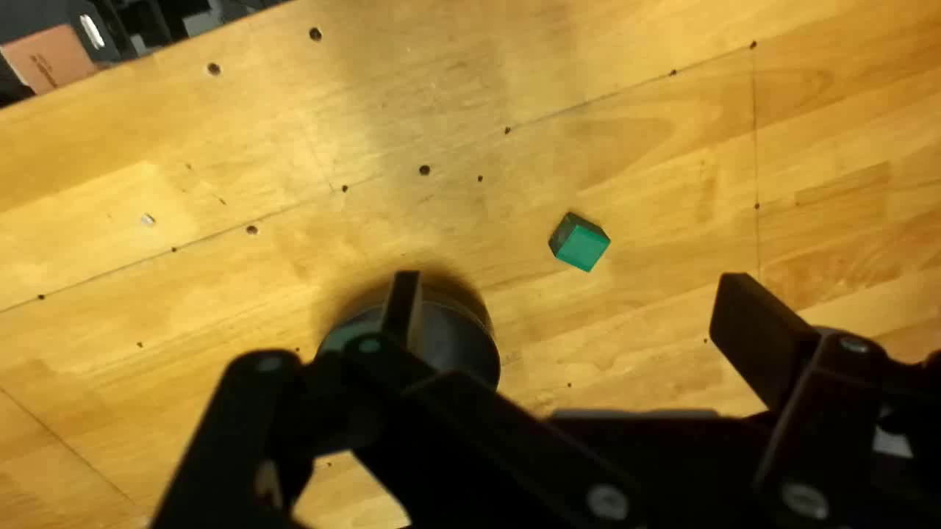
Find the block. Give the pixel, then the depth in mm.
Answer:
(x=581, y=247), 507 millimetres
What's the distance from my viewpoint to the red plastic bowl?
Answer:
No red plastic bowl in view.
